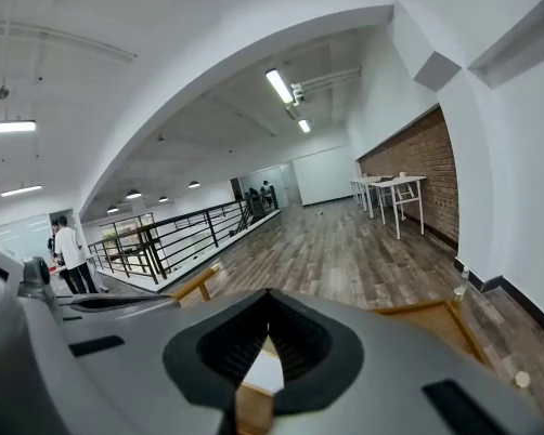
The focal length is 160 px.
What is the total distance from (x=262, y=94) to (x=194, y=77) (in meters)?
2.453

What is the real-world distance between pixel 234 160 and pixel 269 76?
137.38 inches

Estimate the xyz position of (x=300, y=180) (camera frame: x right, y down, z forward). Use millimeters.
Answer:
(949, -1228, 5274)

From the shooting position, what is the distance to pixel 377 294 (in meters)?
1.145

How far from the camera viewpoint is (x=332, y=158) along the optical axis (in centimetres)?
503.3

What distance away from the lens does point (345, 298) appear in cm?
125.3

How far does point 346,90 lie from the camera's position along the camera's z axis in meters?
3.153

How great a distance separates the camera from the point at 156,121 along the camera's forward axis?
1469 mm

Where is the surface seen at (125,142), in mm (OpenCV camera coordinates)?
(-1928, -978, 1588)

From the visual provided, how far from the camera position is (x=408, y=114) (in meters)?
1.382

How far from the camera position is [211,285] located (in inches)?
81.95

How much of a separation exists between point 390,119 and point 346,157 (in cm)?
324.0

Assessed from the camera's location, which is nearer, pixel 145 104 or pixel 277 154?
pixel 145 104

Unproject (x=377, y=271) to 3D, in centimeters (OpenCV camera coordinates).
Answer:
(105.3, 54.1, 144.6)

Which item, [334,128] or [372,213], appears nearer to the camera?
[372,213]

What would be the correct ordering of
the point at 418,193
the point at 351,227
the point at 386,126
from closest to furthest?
the point at 418,193
the point at 386,126
the point at 351,227

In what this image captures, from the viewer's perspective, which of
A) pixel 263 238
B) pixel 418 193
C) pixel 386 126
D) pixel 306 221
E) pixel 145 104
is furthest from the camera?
pixel 306 221

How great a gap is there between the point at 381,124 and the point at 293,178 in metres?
3.256

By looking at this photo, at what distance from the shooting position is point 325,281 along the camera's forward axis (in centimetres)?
157.0

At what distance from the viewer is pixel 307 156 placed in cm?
513.2

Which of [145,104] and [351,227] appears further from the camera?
[351,227]

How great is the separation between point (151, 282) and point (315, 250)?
8.931 feet

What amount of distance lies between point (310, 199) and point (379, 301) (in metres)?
4.448
